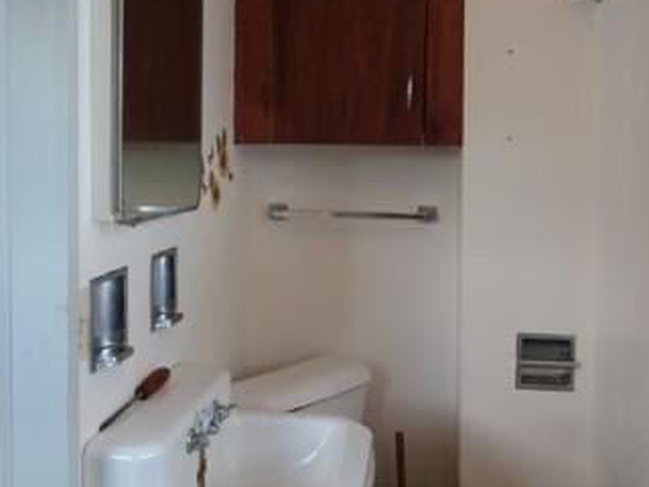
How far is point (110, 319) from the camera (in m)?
1.098
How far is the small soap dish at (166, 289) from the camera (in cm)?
136.6
